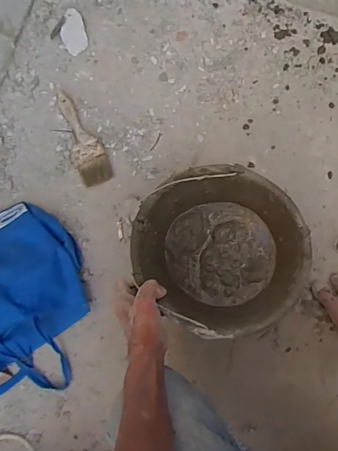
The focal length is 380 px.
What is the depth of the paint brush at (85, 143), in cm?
74.6
